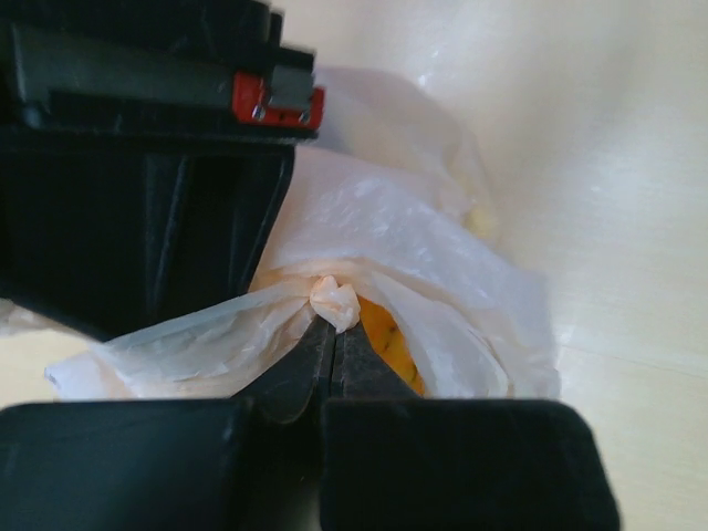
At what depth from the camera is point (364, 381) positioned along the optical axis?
0.087m

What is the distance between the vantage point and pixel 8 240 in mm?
80

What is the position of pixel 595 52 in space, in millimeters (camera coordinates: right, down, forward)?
(140, -128, 250)

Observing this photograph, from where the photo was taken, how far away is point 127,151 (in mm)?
85

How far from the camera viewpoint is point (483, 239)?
26.8 centimetres

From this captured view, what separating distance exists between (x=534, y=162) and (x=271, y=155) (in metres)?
0.210

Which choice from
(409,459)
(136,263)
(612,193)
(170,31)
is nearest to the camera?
(409,459)

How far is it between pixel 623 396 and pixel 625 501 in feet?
0.214

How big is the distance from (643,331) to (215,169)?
26.0cm

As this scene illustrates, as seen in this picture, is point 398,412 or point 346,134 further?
point 346,134

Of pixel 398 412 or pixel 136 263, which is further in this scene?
pixel 136 263

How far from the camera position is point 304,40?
28.7cm

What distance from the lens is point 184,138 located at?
84 millimetres

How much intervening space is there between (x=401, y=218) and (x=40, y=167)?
7.18 inches

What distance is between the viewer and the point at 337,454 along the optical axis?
0.032m

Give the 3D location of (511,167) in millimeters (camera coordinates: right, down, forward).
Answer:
(95, -64, 264)

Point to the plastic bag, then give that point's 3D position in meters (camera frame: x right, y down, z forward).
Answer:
(443, 254), at (0.049, -0.010, 0.247)

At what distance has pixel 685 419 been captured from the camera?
0.824 ft
